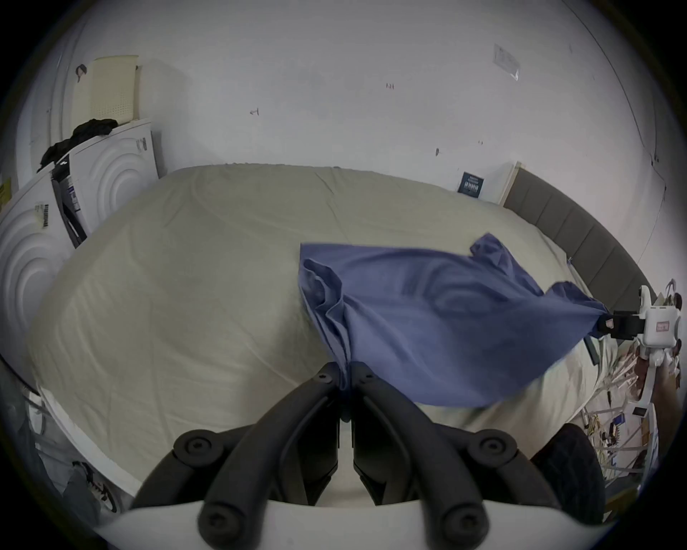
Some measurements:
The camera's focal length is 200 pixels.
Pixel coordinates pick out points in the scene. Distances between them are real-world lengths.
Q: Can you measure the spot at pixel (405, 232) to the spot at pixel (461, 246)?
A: 16.6 cm
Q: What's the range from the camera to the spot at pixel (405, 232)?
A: 48.3 cm
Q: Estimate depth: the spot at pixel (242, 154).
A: 86.1 cm
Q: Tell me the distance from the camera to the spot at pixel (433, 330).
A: 26.3 cm
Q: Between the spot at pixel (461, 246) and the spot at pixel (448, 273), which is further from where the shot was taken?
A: the spot at pixel (461, 246)
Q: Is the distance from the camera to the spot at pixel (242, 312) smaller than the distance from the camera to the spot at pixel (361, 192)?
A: yes
